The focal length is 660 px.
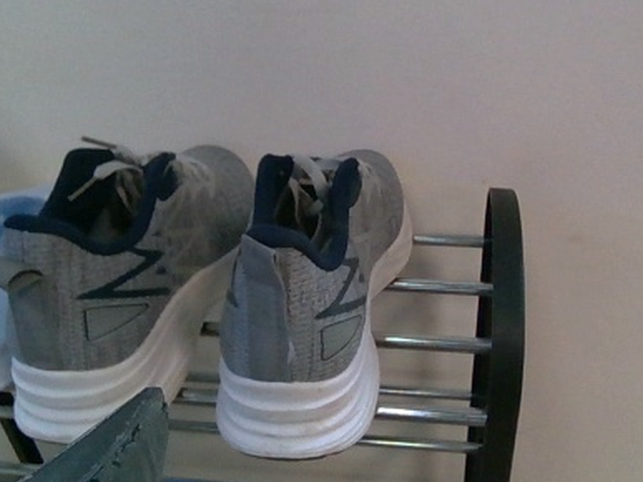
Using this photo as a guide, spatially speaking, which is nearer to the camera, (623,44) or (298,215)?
(298,215)

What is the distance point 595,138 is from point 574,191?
0.047 m

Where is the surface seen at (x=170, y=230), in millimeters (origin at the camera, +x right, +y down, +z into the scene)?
(-82, -6, 376)

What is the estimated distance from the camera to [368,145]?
1.786 ft

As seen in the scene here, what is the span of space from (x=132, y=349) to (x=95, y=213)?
0.245ft

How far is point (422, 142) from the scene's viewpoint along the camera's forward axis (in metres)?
0.534

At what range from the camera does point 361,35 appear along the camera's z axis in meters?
0.505

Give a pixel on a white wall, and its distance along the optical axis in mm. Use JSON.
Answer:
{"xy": [522, 7], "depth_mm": 473}

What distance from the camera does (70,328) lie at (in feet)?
1.100

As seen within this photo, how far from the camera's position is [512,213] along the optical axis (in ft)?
1.512

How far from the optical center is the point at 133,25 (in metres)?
0.536

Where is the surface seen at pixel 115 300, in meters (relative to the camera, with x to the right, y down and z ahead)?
(-0.103, 0.030, 0.345)

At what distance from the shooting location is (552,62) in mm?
488

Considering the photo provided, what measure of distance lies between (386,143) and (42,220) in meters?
0.287

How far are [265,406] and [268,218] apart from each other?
0.296 ft

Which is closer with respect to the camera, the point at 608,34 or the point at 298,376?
the point at 298,376

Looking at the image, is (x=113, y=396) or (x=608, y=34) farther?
(x=608, y=34)

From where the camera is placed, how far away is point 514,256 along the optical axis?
0.413 m
